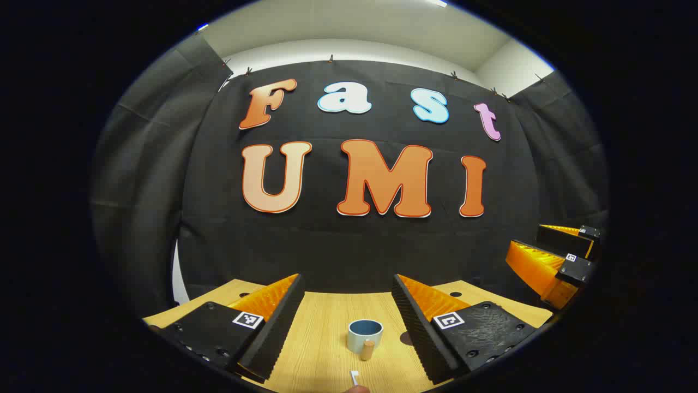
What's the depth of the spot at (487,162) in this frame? 58.5 centimeters
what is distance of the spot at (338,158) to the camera 57.6 centimeters
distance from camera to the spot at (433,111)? 58.7 centimeters
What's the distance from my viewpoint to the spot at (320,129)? 57.3 centimeters
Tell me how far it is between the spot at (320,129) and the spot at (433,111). 48.1 centimeters
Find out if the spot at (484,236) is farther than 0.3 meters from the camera Yes
